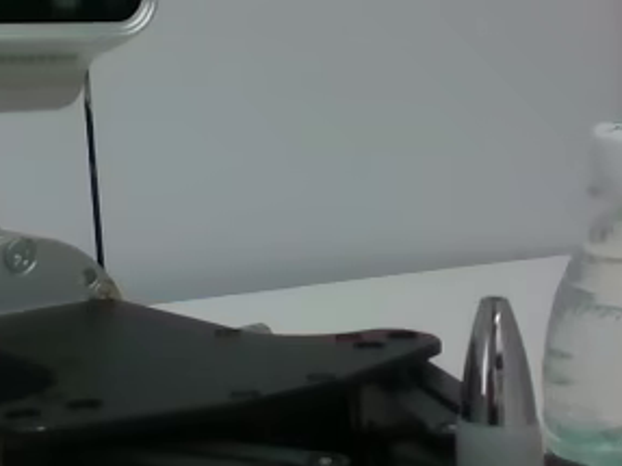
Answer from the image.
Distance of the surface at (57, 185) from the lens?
~79.8 cm

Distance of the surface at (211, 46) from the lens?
~79.9 cm

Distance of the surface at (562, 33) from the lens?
~84.4 cm

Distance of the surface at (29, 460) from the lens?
~21.0 cm

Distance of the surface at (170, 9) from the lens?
~78.7 cm

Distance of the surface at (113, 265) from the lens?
~82.5 cm

